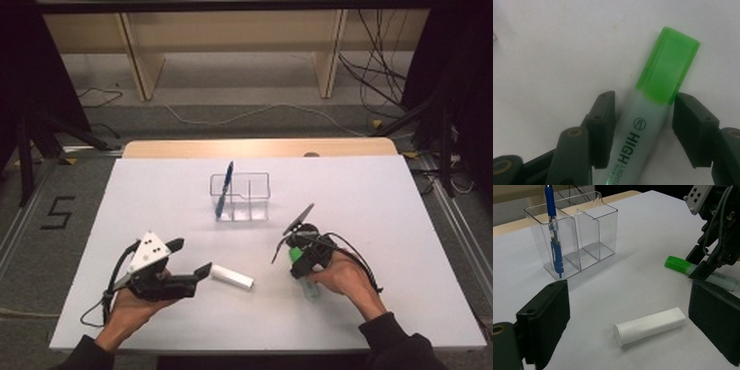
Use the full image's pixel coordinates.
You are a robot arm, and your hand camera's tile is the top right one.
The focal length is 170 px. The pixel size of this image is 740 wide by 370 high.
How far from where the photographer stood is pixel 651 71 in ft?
0.31

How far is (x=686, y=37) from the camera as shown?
0.304ft

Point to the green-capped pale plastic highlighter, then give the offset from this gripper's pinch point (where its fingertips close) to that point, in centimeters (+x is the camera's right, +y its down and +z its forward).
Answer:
(651,104), offset (0.3, 0.0, -1.6)

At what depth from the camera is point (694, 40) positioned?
9.3 centimetres

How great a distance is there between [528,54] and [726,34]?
0.421 feet

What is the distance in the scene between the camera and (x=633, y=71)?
10.9cm

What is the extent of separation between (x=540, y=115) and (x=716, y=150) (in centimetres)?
10.6

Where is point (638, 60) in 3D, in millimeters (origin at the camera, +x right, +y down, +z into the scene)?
(14, -21, 108)

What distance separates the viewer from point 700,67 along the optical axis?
0.340 feet

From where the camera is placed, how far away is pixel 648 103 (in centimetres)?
9.6

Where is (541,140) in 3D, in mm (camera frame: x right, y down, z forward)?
(-51, 33, 119)

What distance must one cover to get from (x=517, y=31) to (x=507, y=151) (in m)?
0.08

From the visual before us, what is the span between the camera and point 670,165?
0.11m

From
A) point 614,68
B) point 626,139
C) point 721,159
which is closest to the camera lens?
point 721,159

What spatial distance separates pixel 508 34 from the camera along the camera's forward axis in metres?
0.12

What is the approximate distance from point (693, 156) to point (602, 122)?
1.65 inches

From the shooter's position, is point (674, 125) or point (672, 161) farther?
point (672, 161)

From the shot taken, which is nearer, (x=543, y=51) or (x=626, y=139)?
(x=626, y=139)
